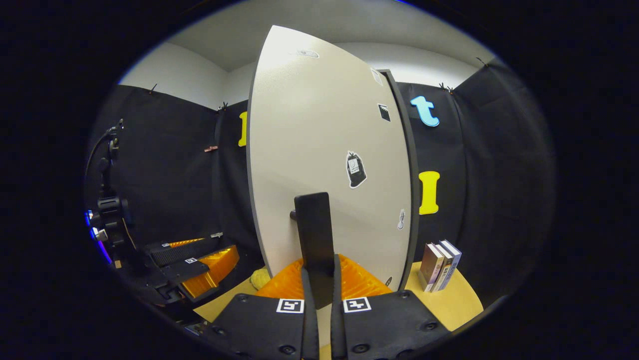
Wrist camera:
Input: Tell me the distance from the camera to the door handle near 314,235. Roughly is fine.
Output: 126 millimeters
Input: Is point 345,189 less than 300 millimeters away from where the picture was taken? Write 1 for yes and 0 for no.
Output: 1
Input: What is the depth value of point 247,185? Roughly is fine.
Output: 962 millimeters
